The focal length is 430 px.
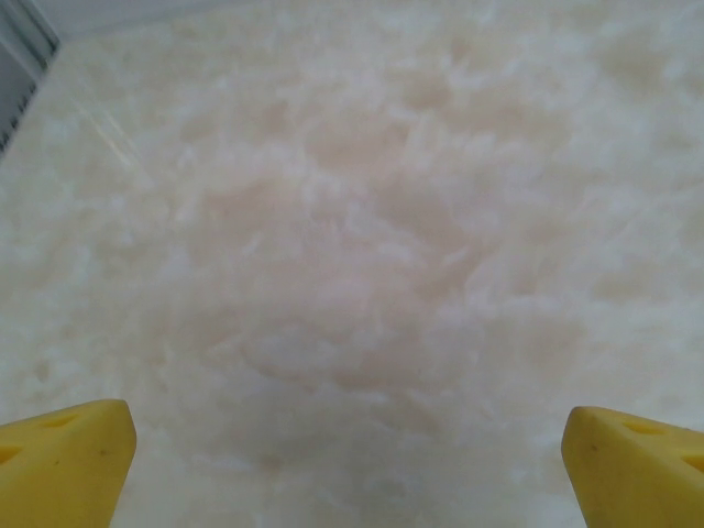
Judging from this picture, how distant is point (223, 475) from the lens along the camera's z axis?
0.19 m

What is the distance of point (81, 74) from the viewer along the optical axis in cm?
41.1

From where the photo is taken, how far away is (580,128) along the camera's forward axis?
0.26 m

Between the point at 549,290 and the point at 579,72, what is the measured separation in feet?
0.56

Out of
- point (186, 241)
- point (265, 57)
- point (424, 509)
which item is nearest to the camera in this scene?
point (424, 509)

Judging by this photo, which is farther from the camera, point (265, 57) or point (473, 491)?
point (265, 57)

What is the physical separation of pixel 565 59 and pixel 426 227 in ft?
0.56

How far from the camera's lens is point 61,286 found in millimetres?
271

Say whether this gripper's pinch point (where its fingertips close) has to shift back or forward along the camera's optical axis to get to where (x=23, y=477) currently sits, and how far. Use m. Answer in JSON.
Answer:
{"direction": "back", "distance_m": 0.029}

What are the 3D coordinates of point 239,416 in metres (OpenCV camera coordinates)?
(-0.050, 0.071, 0.205)

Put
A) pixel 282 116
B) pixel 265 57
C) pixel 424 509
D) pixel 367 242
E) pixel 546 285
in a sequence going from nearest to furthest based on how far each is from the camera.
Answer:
pixel 424 509
pixel 546 285
pixel 367 242
pixel 282 116
pixel 265 57

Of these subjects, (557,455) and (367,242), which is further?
(367,242)

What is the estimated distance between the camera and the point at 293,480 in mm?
186

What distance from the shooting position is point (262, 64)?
361mm

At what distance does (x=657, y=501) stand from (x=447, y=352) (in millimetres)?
135

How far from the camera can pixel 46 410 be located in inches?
8.88

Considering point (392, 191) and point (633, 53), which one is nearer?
point (392, 191)

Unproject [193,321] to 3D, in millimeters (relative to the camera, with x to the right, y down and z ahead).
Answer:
(-84, 30, 238)

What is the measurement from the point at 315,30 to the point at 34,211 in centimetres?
26.8

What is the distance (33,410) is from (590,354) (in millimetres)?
279

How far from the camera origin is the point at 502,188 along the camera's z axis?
9.75 inches

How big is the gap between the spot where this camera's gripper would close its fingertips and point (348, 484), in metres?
0.10

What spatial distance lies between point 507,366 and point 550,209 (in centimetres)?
9.4

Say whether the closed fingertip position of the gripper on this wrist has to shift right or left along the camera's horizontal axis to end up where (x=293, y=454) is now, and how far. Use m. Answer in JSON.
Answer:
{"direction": "left", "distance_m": 0.024}

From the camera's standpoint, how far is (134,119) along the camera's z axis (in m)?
0.35

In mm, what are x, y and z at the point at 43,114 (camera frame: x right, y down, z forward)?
(-271, -138, 385)

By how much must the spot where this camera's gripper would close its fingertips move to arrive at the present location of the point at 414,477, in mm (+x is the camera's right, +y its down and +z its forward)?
(28, 53, 84)
